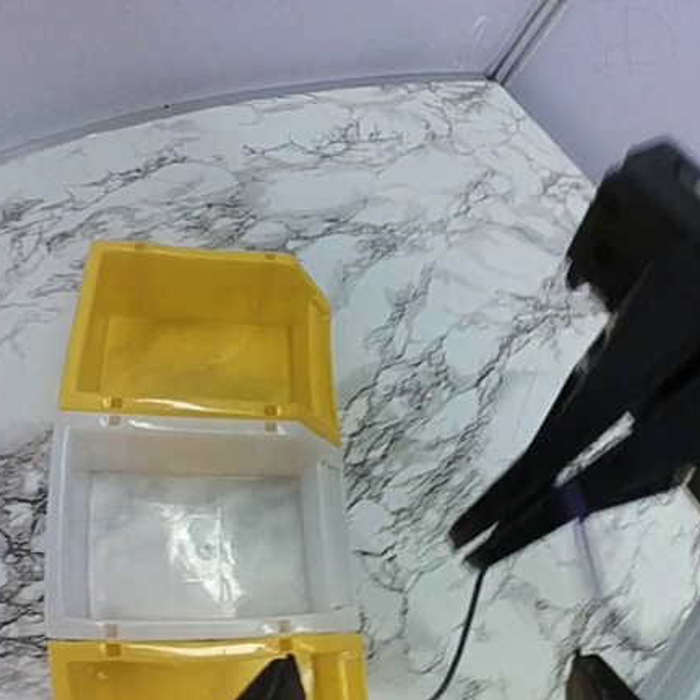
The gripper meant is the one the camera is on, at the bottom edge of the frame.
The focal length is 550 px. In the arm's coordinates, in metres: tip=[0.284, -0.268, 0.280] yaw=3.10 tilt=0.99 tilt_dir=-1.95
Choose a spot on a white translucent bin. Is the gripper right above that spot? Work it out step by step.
White translucent bin: pixel (195, 528)
Going straight down, the gripper lands at: (251, 663)
Gap right in the picture ≈ -0.043 m
Gap up in the picture ≈ 0.084 m
Picture right, in the arm's axes = (cos(yaw), sin(yaw)) = (cos(3.10), sin(3.10)) = (-0.999, 0.042)
Picture up, in the arm's axes = (-sin(yaw), cos(yaw)) = (-0.042, -0.999)
Move = gap right × picture right + gap up × picture up = -0.043 × (-0.999, 0.042) + 0.084 × (-0.042, -0.999) = (0.039, -0.086) m
New position = tip + move = (0.284, -0.268) + (0.039, -0.086) = (0.323, -0.354) m
Length of the move = √(0.039² + (-0.086)²) = 0.094 m
Lined up (within 0.02 m)? 0.094 ≥ 0.02, so no
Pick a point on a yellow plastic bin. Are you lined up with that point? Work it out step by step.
Yellow plastic bin: pixel (184, 332)
Going straight down, the gripper lands at: (251, 663)
Gap right in the picture ≈ -0.075 m
Gap up in the picture ≈ 0.226 m
Picture right, in the arm's axes = (cos(yaw), sin(yaw)) = (cos(3.10), sin(3.10)) = (-0.999, 0.042)
Picture up, in the arm's axes = (-sin(yaw), cos(yaw)) = (-0.042, -0.999)
Move = gap right × picture right + gap up × picture up = -0.075 × (-0.999, 0.042) + 0.226 × (-0.042, -0.999) = (0.065, -0.229) m
New position = tip + move = (0.284, -0.268) + (0.065, -0.229) = (0.349, -0.497) m
Length of the move = √(0.065² + (-0.229)²) = 0.238 m
Lined up (within 0.02 m)? 0.238 ≥ 0.02, so no
